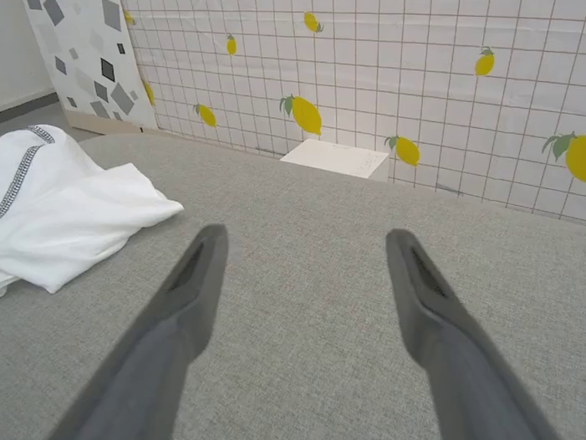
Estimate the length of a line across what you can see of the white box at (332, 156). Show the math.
True size ~ 23.0 cm
Edge pixels: (293, 149), (388, 168)
Apparent size = sqrt((388 - 293)**2 + (168 - 149)**2) = 97 px
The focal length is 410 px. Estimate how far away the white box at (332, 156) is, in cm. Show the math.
Depth = focal length * true size / apparent size = 410 * 23.0 / 97 = 97.2 cm
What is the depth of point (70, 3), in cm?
126.4
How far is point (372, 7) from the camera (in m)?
0.79
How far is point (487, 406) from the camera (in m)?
0.06
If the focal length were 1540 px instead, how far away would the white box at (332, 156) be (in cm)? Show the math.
Depth = focal length * true size / apparent size = 1540 * 23.0 / 97 = 365.2 cm
